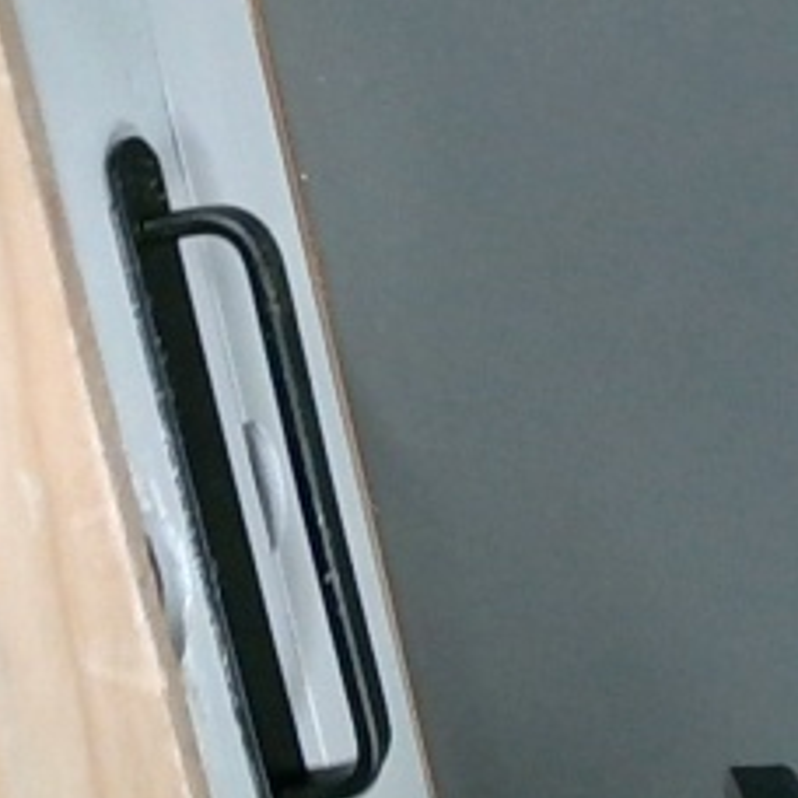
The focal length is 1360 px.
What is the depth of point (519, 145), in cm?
48.7
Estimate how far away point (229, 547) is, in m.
0.359
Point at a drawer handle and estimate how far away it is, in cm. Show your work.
Pixel: (148, 218)
Edge pixels: (194, 511), (330, 479)
Span in pixels = √((330 - 194)² + (511 - 479)²) = 140 px
Actual span ≈ 3.7 cm
Depth = focal length · actual span / span in pixels = 1360 · 3.7 / 140 = 35.9 cm
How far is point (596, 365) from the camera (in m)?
0.497
